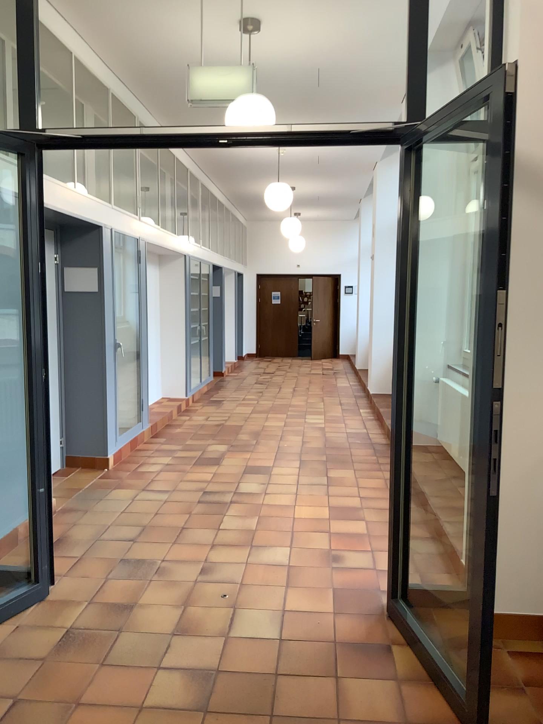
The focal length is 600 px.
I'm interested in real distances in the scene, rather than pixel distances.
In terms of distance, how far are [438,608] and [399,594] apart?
0.19m

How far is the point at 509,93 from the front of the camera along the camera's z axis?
79.4 inches

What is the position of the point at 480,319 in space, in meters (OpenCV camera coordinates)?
(0.69, -0.11, 1.98)

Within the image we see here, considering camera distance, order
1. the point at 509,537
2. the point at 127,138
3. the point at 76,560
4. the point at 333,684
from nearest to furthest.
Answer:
the point at 333,684, the point at 509,537, the point at 127,138, the point at 76,560

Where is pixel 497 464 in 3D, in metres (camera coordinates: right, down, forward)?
(0.79, 0.38, 2.10)

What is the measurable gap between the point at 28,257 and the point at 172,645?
6.53 feet

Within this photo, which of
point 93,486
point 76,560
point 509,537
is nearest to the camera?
point 509,537

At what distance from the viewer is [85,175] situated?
16.4 feet

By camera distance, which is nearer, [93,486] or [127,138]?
[127,138]

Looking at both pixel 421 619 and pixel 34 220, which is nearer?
pixel 421 619

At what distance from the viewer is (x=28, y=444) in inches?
144

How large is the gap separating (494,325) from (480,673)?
1.20 meters

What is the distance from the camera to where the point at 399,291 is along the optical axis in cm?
282

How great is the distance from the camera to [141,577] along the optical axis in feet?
10.8

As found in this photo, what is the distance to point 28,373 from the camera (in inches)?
134

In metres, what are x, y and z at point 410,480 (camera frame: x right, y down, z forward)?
(1.02, 0.93, 4.41)

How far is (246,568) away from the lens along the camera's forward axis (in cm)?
343

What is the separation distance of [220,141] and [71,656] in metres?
2.45

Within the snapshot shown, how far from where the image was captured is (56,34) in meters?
4.27

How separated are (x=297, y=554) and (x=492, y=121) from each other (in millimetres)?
2617

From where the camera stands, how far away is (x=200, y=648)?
2.66m

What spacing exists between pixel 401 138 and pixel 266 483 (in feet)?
10.1

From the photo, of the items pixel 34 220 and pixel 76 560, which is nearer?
pixel 34 220
